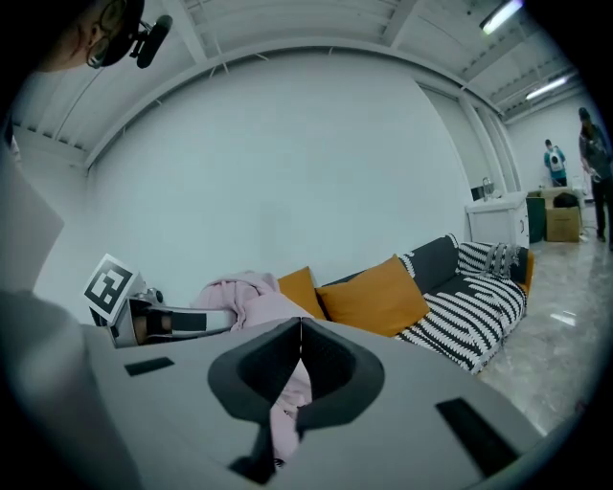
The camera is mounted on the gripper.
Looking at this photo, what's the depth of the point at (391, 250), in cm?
89.4cm
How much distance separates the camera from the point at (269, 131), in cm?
79.5cm
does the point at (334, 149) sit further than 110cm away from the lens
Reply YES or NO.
NO
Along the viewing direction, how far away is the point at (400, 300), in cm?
62.3cm
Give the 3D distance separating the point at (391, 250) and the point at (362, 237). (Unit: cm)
23.4cm
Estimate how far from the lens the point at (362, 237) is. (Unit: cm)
87.6cm
